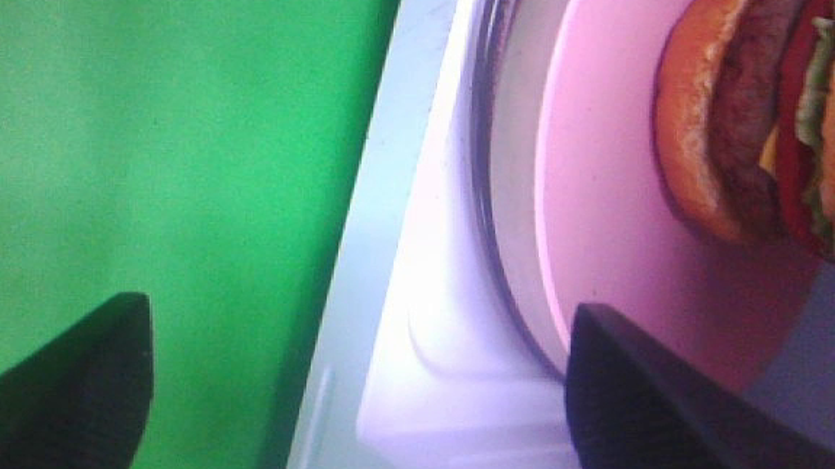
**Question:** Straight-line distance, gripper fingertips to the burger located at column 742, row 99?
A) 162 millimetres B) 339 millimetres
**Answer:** A)

